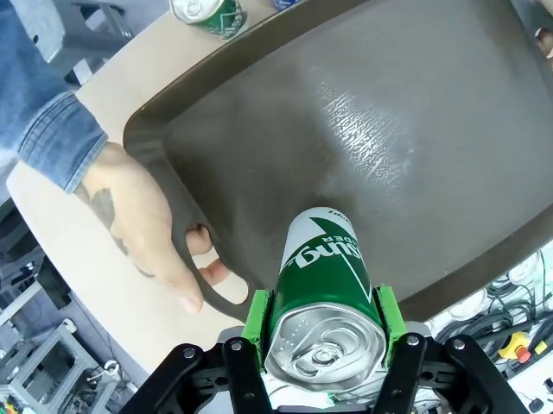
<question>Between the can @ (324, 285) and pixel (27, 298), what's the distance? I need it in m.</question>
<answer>That's roughly 2.202m.</answer>
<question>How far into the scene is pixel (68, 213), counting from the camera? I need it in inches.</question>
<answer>Roughly 18.1in.</answer>
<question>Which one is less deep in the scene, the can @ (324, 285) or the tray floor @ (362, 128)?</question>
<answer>The can is closer to the camera.</answer>
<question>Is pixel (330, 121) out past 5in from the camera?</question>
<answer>yes</answer>
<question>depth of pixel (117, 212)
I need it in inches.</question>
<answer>That's 7.5in.</answer>
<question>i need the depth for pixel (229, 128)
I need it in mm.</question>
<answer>262mm.</answer>
